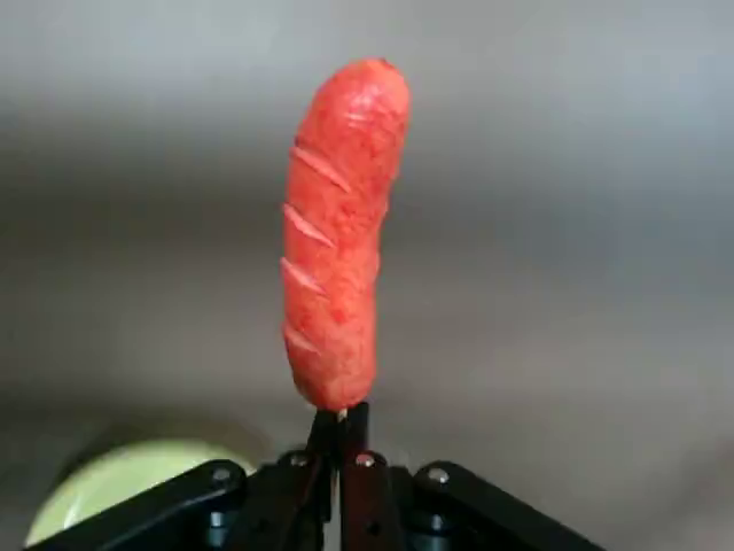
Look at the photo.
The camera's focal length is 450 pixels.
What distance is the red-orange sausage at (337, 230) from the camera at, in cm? The depth is 10.2 cm.
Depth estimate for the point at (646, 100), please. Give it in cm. It's 32.7 cm away.
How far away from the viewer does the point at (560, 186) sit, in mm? Estimated at 324 mm.
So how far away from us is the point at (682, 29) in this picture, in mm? 325 mm from the camera.
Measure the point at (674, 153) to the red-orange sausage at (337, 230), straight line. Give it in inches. Roughly 13.5 in in a straight line.
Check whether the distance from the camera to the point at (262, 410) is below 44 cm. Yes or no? Yes
